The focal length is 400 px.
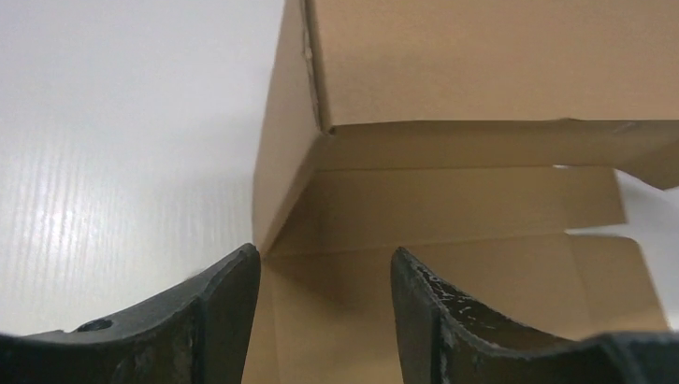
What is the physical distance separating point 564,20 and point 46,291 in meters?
0.278

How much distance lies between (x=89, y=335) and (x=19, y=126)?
25.0cm

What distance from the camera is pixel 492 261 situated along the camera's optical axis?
308mm

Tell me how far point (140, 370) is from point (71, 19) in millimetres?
307

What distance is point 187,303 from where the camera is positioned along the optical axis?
8.8cm

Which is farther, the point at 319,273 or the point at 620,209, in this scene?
the point at 620,209

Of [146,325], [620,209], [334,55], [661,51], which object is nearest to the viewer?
[146,325]

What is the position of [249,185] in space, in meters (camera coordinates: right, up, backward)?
(-0.061, 0.004, -0.275)

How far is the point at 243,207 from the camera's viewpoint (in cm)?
26.9

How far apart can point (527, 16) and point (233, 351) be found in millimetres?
138

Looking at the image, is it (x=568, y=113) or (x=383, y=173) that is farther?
(x=383, y=173)

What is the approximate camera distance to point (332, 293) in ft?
0.870

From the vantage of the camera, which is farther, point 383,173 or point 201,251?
point 383,173

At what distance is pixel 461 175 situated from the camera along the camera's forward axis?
1.074ft

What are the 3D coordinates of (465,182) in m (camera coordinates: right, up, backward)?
(0.102, 0.007, -0.326)

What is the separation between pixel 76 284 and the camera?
0.744 ft

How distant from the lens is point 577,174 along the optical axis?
1.192ft

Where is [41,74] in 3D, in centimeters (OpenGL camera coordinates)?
(-19.4, 7.6, -26.3)

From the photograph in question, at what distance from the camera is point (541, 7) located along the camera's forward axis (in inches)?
5.29

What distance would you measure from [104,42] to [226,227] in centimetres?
15.8

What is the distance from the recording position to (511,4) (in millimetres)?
131

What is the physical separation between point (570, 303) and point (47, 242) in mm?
367

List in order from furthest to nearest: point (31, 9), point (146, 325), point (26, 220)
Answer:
point (31, 9)
point (26, 220)
point (146, 325)
